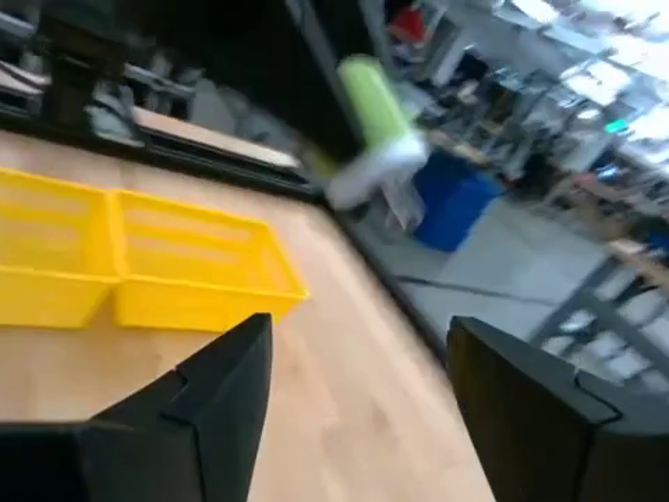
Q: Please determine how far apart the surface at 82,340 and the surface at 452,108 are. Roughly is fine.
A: 5.4 metres
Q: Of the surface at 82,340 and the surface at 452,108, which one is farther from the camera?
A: the surface at 452,108
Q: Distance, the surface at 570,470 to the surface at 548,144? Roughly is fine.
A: 5.7 metres
